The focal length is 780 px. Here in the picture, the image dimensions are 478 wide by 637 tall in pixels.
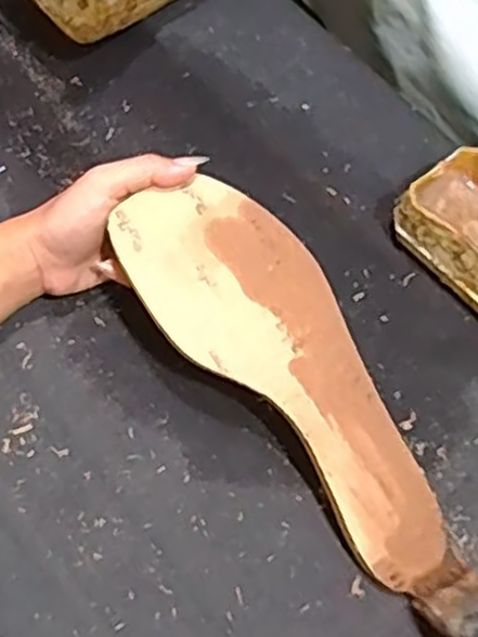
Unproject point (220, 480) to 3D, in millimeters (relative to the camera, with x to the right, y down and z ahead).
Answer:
(-11, 86, 426)

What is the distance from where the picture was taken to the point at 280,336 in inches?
16.01

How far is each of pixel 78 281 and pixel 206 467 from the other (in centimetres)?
12.4

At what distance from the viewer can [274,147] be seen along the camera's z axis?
1.705 ft

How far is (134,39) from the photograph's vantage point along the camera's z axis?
54.8 cm

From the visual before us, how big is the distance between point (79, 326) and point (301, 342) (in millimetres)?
131

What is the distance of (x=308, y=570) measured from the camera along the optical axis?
0.41 metres

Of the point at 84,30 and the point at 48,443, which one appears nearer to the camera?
the point at 48,443

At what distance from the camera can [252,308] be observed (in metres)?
0.41

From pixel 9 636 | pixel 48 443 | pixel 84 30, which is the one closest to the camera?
pixel 9 636

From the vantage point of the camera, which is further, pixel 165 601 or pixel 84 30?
pixel 84 30

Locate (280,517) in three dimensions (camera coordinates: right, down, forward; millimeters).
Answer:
(21, 105, 424)

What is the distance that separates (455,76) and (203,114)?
0.29m

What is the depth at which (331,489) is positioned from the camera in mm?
406

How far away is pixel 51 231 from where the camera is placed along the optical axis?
0.40 metres

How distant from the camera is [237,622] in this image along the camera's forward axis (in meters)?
0.40

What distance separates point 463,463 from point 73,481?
0.742ft

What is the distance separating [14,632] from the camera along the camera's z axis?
0.38 meters

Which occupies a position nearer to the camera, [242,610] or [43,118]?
[242,610]

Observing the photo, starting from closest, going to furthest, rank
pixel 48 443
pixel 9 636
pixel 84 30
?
pixel 9 636 < pixel 48 443 < pixel 84 30

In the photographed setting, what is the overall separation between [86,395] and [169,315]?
7.5cm

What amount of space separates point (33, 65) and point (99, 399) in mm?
278

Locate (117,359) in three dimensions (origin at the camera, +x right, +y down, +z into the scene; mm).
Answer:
(-70, 23, 444)
